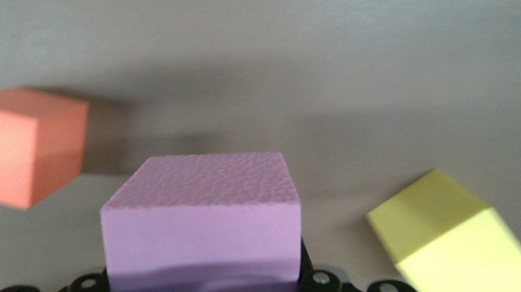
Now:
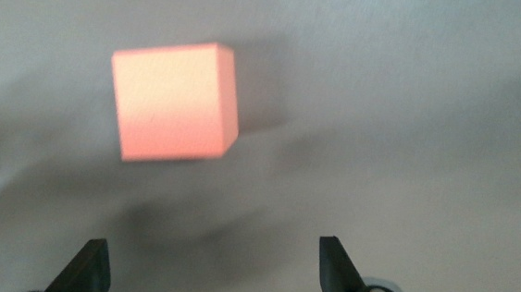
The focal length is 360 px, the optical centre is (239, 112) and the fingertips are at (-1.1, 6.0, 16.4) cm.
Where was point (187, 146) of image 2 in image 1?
out of view
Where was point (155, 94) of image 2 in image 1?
out of view
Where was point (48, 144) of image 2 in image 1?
out of view
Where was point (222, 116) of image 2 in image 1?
[35, 175]
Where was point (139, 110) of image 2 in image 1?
out of view
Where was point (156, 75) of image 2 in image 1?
out of view
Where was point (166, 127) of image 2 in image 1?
out of view
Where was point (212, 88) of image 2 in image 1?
[28, 153]
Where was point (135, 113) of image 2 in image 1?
out of view
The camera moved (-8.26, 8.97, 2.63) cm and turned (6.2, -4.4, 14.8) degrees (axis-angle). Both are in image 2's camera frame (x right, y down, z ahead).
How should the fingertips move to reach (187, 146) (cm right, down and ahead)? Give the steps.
Match in image 1: out of view, so can't triangulate
Depth by eye ~ 19.5 cm
Right of the camera = (x - centre x) * depth / focal length = (187 - 239) * 19.5 / 360 = -2.8 cm
Down from the camera = (y - centre y) * depth / focal length = (146 - 112) * 19.5 / 360 = 1.8 cm
Offset = (right, down, depth) - fingertips = (-2.8, 1.8, 19.5) - (-1.1, 6.0, 16.4) = (-1.7, -4.2, 3.1) cm
Between the fingers? no
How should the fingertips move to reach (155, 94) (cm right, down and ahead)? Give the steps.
Match in image 1: out of view, so can't triangulate
Depth by eye ~ 19.4 cm
Right of the camera = (x - centre x) * depth / focal length = (155 - 239) * 19.4 / 360 = -4.5 cm
Down from the camera = (y - centre y) * depth / focal length = (94 - 112) * 19.4 / 360 = -1.0 cm
Offset = (right, down, depth) - fingertips = (-4.5, -1.0, 19.4) - (-1.1, 6.0, 16.4) = (-3.4, -7.0, 3.0) cm
Between the fingers? no
